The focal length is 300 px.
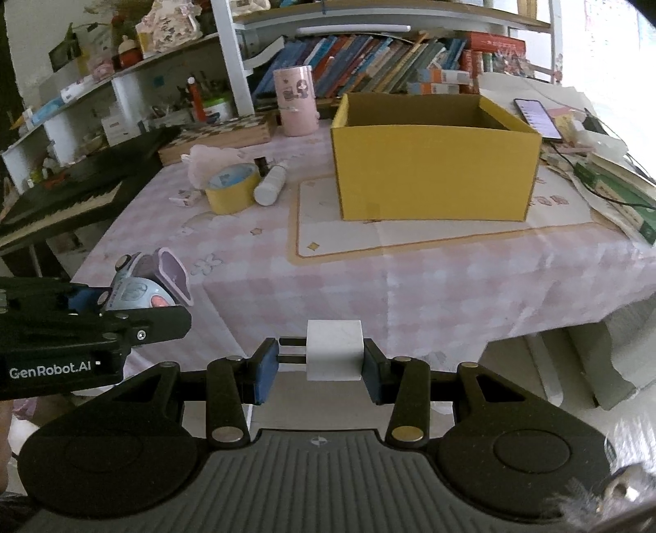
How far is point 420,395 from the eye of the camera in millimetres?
73

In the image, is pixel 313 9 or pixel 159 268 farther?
pixel 313 9

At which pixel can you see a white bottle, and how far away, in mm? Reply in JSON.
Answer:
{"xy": [270, 184], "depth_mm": 408}

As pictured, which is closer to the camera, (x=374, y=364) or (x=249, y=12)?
(x=374, y=364)

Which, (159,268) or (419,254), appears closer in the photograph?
(159,268)

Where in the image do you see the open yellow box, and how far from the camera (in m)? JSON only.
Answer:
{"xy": [434, 171], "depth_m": 0.299}

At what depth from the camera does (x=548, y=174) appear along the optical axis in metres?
0.403

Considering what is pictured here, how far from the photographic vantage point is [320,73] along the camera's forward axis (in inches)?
28.40

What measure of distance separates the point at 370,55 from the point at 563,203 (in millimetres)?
636

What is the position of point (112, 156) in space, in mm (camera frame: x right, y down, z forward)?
(-608, -346, 721)

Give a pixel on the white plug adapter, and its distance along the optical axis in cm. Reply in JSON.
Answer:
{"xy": [333, 350], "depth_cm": 13.2}

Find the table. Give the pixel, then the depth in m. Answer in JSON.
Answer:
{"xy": [410, 287], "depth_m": 0.312}

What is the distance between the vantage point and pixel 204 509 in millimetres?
34

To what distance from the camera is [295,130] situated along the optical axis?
636 mm

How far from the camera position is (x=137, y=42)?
59.5cm

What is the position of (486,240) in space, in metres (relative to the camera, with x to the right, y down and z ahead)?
(0.191, -0.036, 0.305)

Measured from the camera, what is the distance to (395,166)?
0.304m

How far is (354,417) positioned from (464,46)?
46.46 inches

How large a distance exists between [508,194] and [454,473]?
349mm

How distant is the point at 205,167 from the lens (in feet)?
1.497

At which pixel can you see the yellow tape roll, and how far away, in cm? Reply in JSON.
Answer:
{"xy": [232, 189], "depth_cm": 40.2}

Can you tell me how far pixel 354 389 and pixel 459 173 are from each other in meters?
0.817
